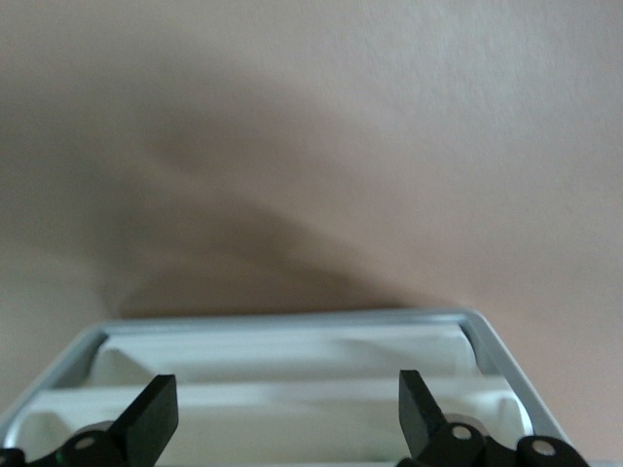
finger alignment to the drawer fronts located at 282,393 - Left by 0.2 inches / down by 0.8 inches.
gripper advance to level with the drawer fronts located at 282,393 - 1.1 inches.
